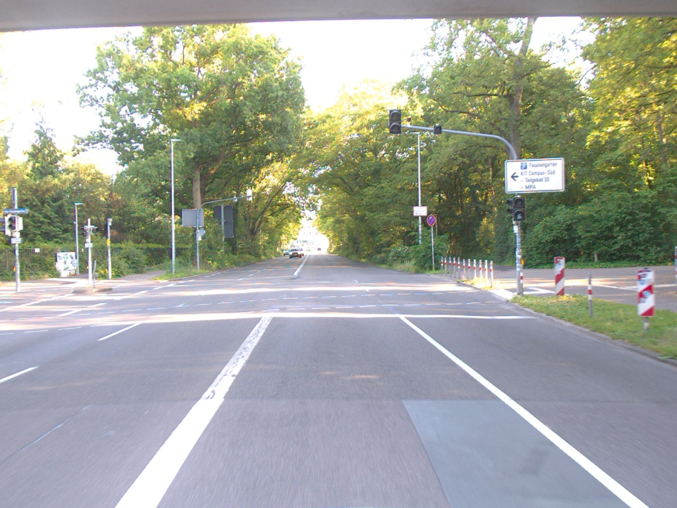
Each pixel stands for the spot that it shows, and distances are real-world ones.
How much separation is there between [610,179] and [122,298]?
1099 inches

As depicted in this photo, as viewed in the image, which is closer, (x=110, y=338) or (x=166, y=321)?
(x=110, y=338)

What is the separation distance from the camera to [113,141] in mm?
56808

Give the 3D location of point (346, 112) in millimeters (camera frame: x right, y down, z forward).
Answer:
(749, -13702, 70485)

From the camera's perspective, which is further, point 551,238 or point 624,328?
point 551,238

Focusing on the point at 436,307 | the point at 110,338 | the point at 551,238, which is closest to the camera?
the point at 110,338

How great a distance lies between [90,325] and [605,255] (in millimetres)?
31100

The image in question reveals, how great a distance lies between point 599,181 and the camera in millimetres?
39929

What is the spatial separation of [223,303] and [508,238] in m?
29.8

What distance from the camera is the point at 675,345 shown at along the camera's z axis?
10344 mm

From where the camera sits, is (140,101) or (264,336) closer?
(264,336)

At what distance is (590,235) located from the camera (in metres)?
38.8

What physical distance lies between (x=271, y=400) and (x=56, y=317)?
14.3 meters

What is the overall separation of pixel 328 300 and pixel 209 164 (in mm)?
35217

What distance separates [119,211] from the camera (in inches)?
3085

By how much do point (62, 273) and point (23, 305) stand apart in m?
20.3

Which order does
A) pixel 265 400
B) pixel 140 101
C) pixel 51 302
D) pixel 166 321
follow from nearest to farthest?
pixel 265 400, pixel 166 321, pixel 51 302, pixel 140 101

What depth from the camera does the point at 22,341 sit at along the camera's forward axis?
13.6 m

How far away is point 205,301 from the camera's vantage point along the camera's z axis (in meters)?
22.5

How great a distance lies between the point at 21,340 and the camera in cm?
1414

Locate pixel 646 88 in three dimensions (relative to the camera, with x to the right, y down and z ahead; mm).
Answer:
(10187, -5203, 23076)

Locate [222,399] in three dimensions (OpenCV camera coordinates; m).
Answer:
(-1.17, 1.40, 7.02)

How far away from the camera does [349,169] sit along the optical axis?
233 feet
